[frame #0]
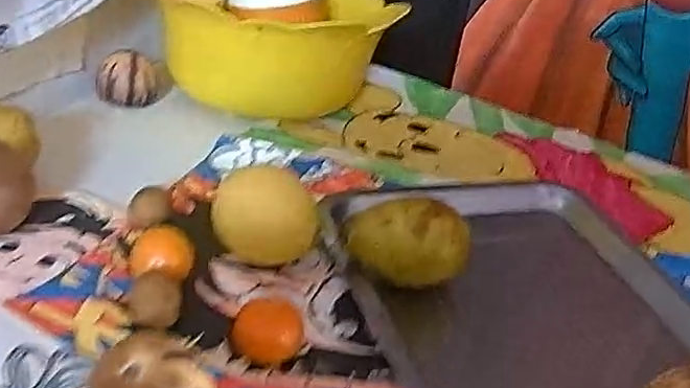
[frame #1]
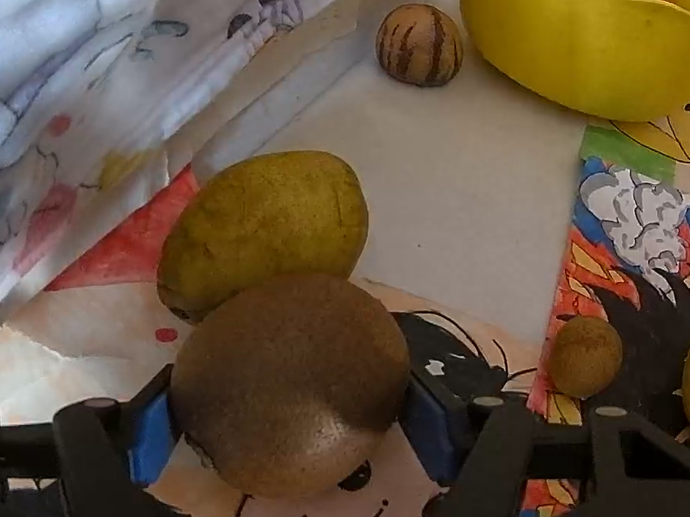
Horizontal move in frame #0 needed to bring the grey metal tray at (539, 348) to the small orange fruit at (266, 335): left.
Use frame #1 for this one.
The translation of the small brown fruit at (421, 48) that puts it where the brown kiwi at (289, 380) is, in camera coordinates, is 7.3 cm left, 13.8 cm down and 18.0 cm back.
